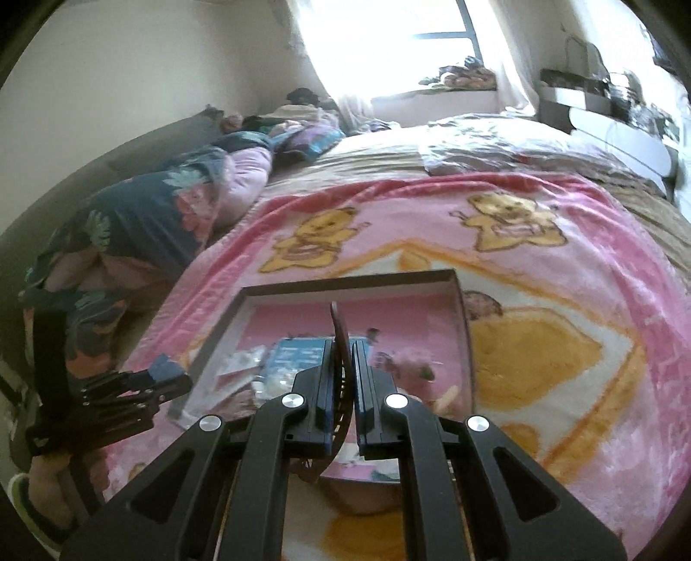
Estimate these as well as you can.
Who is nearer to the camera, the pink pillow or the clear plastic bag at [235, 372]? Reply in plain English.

The closer one is the clear plastic bag.

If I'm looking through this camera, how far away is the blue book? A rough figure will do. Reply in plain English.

The camera is 298 millimeters from the blue book.

